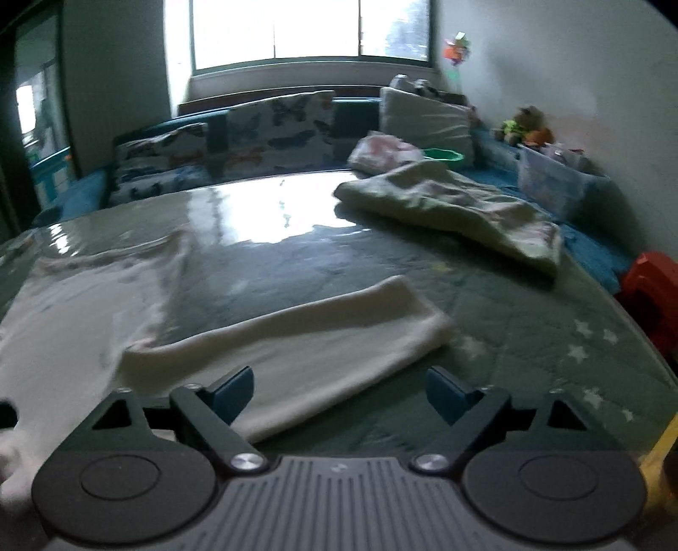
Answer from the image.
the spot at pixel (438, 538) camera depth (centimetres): 3.5
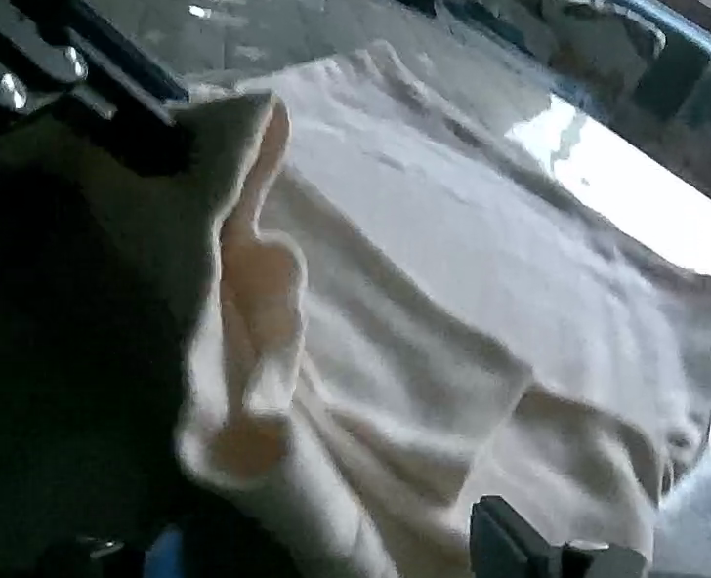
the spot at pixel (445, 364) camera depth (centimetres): 22.8
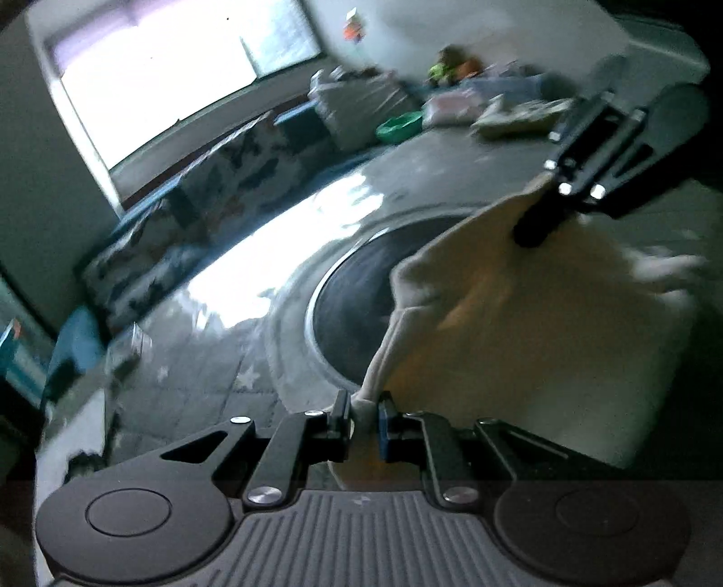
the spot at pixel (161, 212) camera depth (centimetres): 137.8
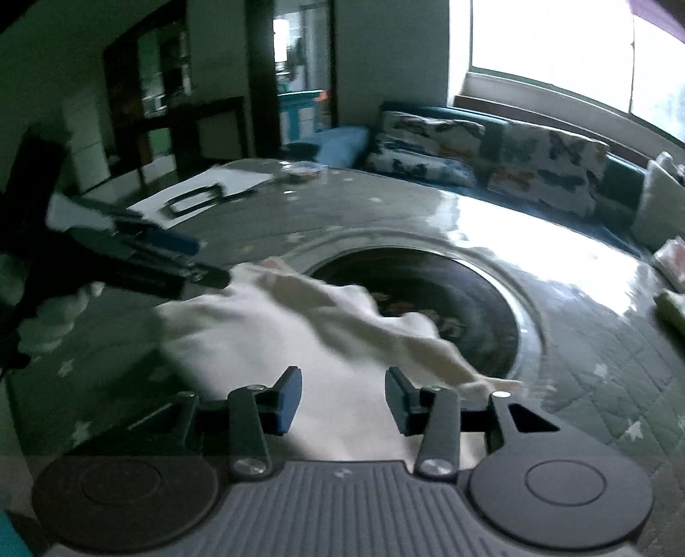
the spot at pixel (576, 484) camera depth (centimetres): 4.1
